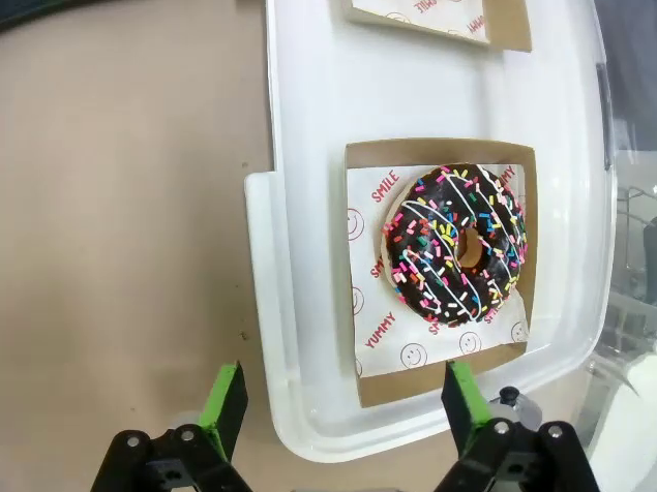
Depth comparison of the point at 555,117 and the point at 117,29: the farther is the point at 555,117.
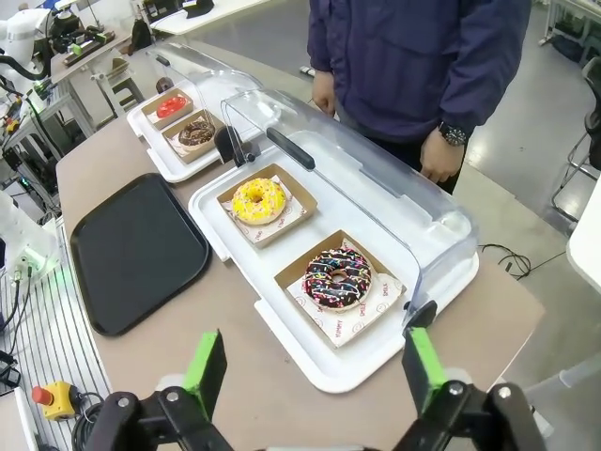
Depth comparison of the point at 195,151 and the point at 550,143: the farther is the point at 550,143.
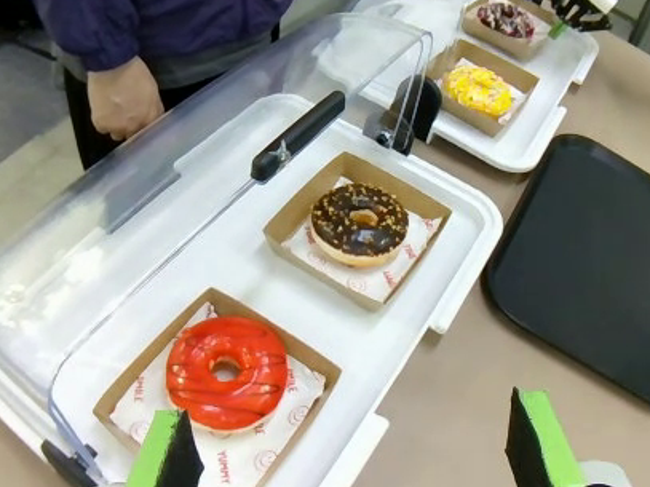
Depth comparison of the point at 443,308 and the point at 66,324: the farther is the point at 443,308.
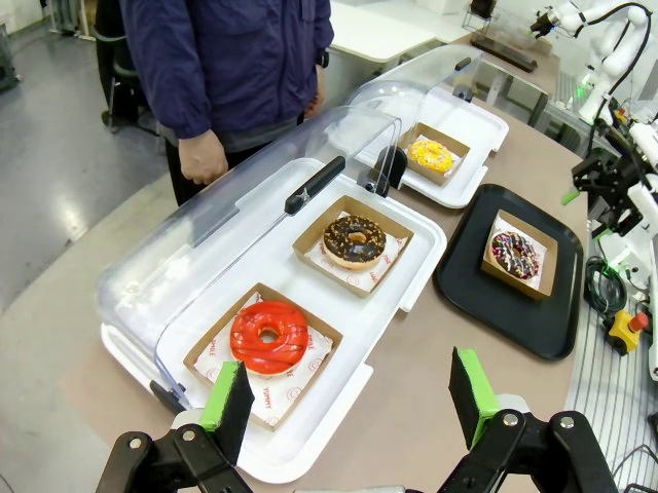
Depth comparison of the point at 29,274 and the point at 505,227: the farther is the point at 29,274.
